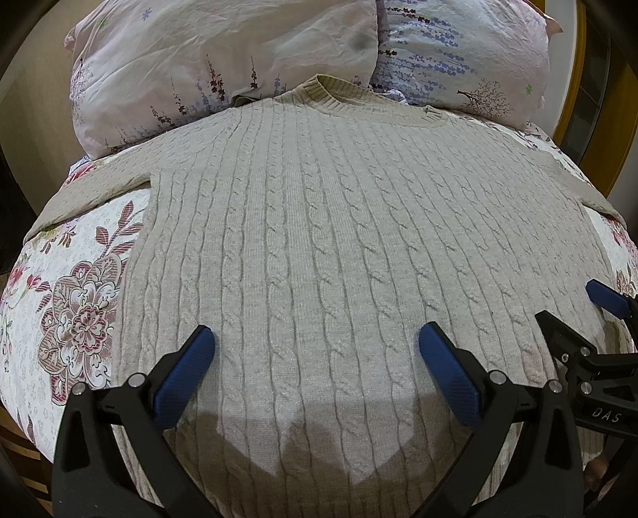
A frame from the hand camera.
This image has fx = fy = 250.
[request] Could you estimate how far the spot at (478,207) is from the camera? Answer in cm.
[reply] 17.1
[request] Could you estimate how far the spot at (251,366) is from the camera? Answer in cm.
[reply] 10.1
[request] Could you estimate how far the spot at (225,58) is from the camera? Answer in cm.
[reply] 23.4
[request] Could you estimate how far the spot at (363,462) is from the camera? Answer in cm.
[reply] 7.4
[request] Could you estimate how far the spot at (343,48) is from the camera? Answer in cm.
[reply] 24.8
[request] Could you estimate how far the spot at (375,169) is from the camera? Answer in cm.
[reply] 19.5
